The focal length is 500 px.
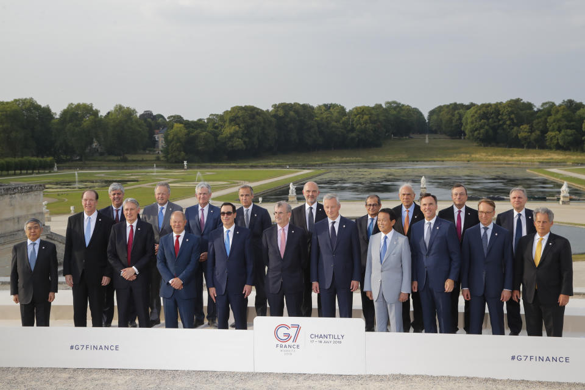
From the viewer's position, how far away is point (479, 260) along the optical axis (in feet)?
18.2

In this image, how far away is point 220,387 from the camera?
15.5 ft

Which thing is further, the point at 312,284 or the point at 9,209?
the point at 9,209

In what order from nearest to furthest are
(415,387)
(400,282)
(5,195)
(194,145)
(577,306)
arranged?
1. (415,387)
2. (400,282)
3. (577,306)
4. (5,195)
5. (194,145)

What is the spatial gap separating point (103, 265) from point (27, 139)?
81.4 meters

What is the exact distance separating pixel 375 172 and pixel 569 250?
4599 cm

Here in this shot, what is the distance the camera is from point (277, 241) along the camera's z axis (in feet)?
19.0

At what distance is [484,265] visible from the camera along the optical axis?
18.2 ft

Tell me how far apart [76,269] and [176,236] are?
1379 millimetres

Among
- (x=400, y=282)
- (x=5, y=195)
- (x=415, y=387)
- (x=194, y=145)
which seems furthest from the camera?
(x=194, y=145)

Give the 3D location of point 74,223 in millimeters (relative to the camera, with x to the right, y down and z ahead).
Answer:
(-2677, 356, 6133)

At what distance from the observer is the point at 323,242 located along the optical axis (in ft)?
19.0

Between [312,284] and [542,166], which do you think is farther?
[542,166]

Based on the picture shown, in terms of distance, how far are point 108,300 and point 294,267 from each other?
2667mm

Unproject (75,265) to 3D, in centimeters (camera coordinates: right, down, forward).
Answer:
(-266, 87, 613)

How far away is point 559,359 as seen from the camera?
15.1 feet

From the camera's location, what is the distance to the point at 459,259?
18.1 feet

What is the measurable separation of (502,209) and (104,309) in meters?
18.8

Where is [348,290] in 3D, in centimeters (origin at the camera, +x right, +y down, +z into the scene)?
(66, 111, 580)

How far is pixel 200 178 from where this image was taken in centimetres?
4559

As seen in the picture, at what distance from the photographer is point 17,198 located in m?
11.2

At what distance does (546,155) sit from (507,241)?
83.2 m

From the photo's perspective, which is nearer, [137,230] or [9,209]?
[137,230]
